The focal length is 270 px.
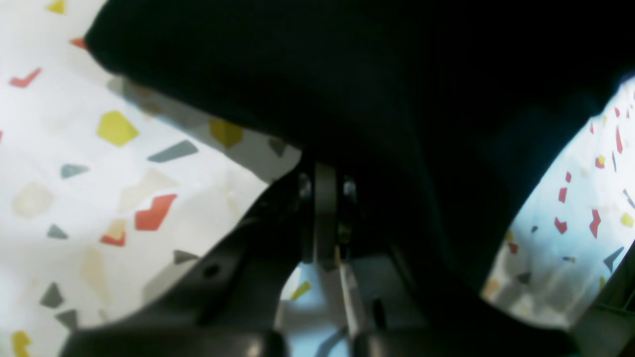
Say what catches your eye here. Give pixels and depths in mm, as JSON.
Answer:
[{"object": "speckled cloth", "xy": [99, 174], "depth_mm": 97}]

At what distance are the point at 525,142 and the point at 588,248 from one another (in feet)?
0.302

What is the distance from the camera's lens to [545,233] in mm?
169

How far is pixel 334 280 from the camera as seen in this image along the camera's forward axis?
0.121 metres

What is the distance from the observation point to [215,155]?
0.356 feet

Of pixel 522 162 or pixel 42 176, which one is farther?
pixel 522 162

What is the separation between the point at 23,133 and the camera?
9.0 centimetres

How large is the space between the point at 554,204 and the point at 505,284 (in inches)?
2.44

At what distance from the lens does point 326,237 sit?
3.88 inches

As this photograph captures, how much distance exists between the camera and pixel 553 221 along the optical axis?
0.560 feet

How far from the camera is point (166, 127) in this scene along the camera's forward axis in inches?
4.07

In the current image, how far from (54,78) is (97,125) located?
21mm

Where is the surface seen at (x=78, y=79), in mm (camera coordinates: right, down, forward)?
(-88, -37, 95)

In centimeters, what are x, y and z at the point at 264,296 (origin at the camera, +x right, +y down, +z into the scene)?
(-1.7, 3.3, 7.8)

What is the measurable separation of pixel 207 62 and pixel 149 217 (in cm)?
6.2

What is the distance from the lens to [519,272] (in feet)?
0.537

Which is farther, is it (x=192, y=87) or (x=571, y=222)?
(x=571, y=222)
